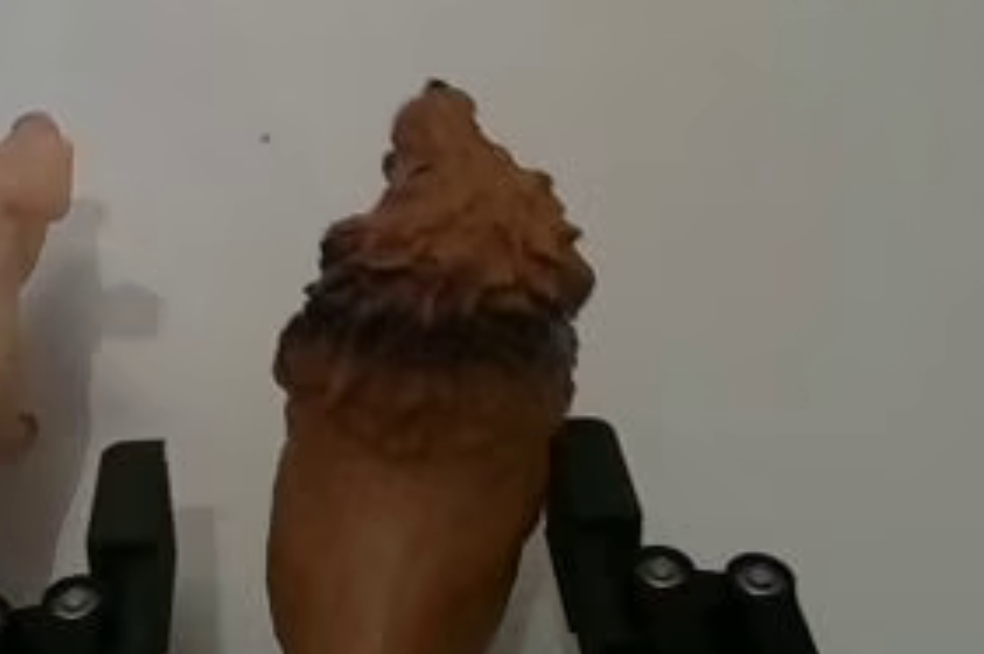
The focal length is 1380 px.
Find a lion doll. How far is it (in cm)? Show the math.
Position in the image: (414, 410)
Edge pixels: (286, 418), (543, 486)
Apparent size = sqrt((543 - 286)^2 + (486 - 418)^2) = 266 px
True size: about 3.0 cm
Distance from the camera = focal length * true size / apparent size = 1380 * 3.0 / 266 = 15.6 cm
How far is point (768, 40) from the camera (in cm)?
24.3
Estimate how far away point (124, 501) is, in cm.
16.0
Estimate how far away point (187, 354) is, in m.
0.209
